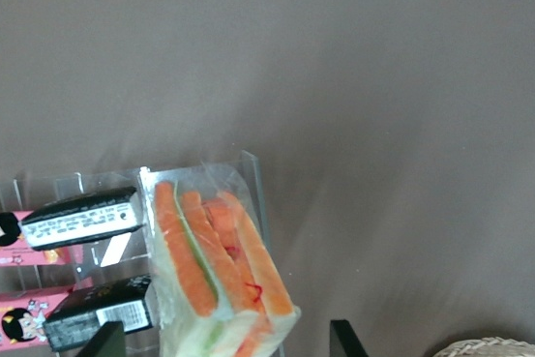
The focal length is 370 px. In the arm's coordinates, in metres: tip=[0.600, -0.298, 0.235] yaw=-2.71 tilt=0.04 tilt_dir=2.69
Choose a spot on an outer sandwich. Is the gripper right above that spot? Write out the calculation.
Outer sandwich: at (216, 284)
Where the gripper would land: (230, 325)
Offset right in the image ≈ -0.005 m
Offset up in the image ≈ 0.018 m
Image right, in the arm's axes = (cos(yaw), sin(yaw)) = (cos(-2.71), sin(-2.71)) = (-0.908, -0.418)
Image up, in the arm's axes = (-sin(yaw), cos(yaw)) = (0.418, -0.908)
Move = offset right · image right + offset up · image up = -0.005 · (-0.908, -0.418) + 0.018 · (0.418, -0.908) = (0.012, -0.014) m
Goal = tip + move = (0.600, -0.298) + (0.012, -0.014) = (0.612, -0.312) m
Length of the move = √(0.012² + (-0.014)²) = 0.018 m
Lined up (within 0.02 m)? 0.018 < 0.02, so yes
